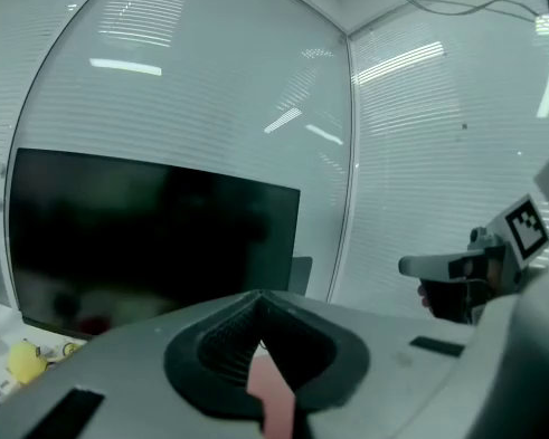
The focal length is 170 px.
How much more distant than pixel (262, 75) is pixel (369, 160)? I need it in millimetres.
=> About 212 millimeters
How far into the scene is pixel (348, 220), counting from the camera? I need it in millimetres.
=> About 765 millimeters
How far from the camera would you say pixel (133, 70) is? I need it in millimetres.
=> About 276 millimeters
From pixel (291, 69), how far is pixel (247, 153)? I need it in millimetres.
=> About 437 millimeters
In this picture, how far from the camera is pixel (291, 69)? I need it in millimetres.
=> About 549 millimeters
